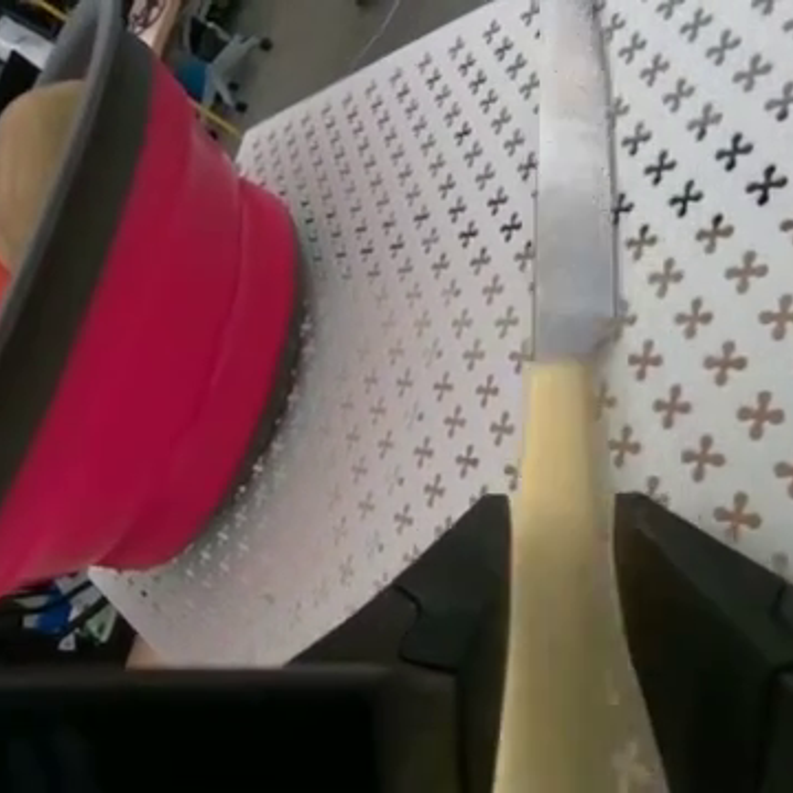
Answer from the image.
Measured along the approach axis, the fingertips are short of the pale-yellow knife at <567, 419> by 23mm.
